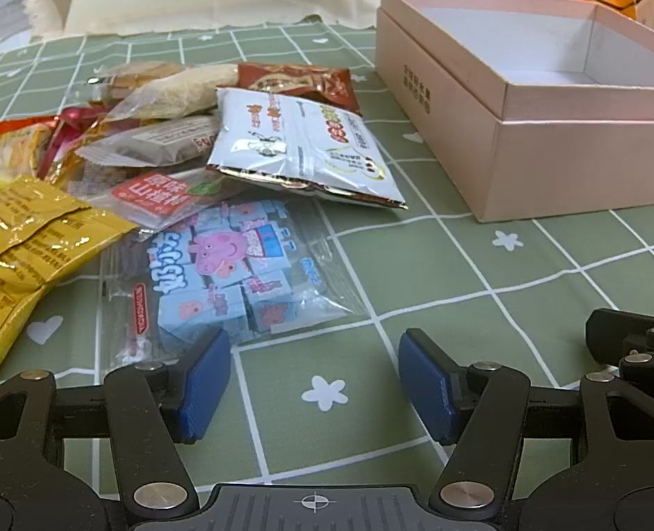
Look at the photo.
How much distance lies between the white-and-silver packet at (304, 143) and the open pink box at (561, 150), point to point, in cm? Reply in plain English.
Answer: I get 11.2 cm.
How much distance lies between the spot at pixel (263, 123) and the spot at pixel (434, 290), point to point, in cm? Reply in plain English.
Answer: I get 10.4 cm.
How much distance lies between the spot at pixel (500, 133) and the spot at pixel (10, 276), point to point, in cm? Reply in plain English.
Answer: I get 18.8 cm.
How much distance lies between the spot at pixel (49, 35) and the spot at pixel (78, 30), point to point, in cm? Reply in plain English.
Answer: I get 3.9 cm.
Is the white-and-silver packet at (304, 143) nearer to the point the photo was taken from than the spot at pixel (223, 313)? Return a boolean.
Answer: False
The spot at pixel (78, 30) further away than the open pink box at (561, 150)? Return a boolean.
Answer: True
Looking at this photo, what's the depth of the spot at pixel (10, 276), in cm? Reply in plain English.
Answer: The depth is 14.9 cm.
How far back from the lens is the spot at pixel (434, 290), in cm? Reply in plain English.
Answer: Approximately 18.8 cm.
